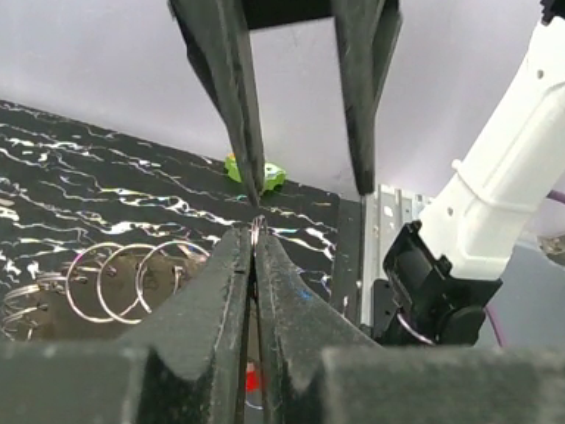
Operator: The surface at [370, 121] nearer to the lens than the surface at [59, 187]?
[A] No [B] Yes
Robot: B
Operator: Which of the surface at [38, 289] and the surface at [325, 146] is the camera farther from?
[A] the surface at [38, 289] [B] the surface at [325, 146]
Robot: B
Operator: The surface at [164, 243] nearer to the lens than the surface at [496, 114]?
[A] Yes [B] No
Robot: B
Operator: What is the depth value of the surface at [137, 19]?
[A] 19.2 centimetres [B] 36.4 centimetres [C] 10.1 centimetres [D] 68.9 centimetres
Robot: D
